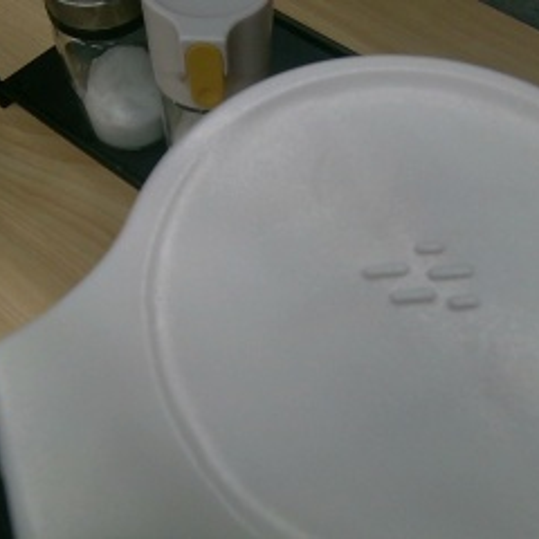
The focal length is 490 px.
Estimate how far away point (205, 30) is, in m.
0.199
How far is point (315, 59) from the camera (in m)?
0.381
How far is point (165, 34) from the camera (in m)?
0.209
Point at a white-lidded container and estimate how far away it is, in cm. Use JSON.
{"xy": [209, 34], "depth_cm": 19.8}
